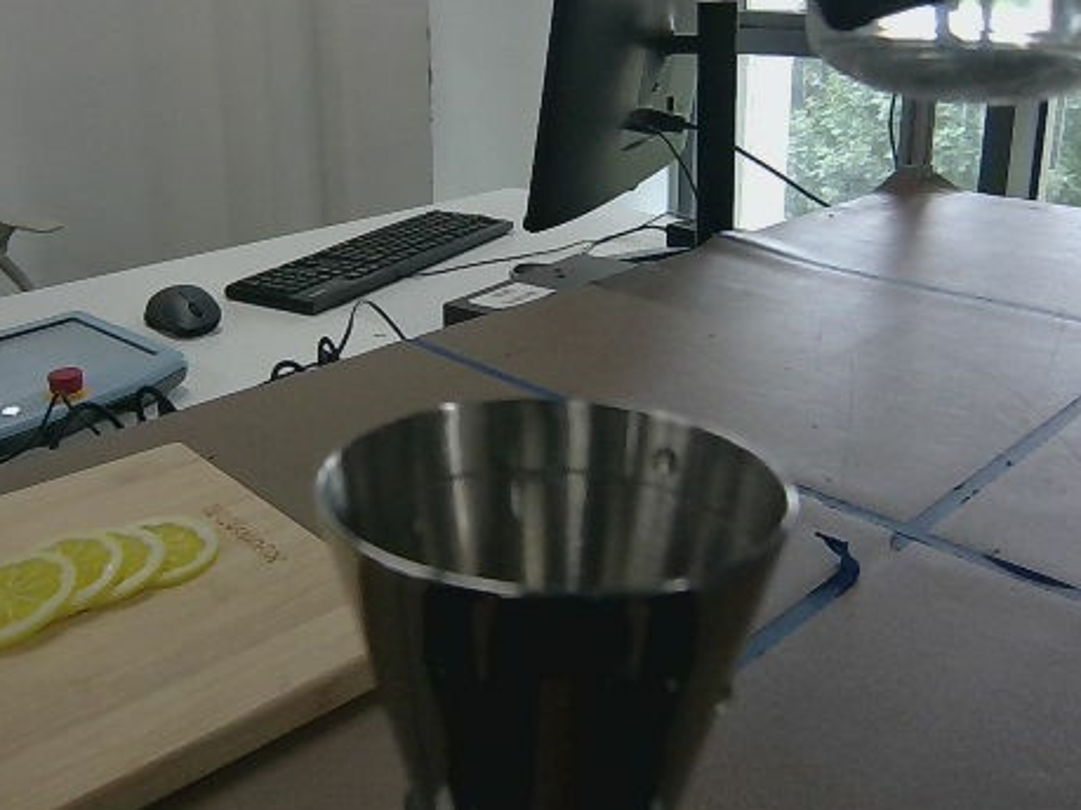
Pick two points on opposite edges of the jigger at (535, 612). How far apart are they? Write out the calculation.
Real span: about 4.8 cm
Opposite edges: (359, 612), (752, 612)
Span in pixels = 752 - 359 = 393 px
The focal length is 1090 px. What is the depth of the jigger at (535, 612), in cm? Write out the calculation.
Depth = focal length * real span / span in pixels = 1090 * 4.8 / 393 = 13.3 cm
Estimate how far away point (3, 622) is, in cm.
45.1
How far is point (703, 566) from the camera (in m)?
0.16
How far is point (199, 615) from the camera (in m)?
0.46
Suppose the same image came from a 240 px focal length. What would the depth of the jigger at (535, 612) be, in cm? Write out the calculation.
Depth = focal length * real span / span in pixels = 240 * 4.8 / 393 = 2.9 cm
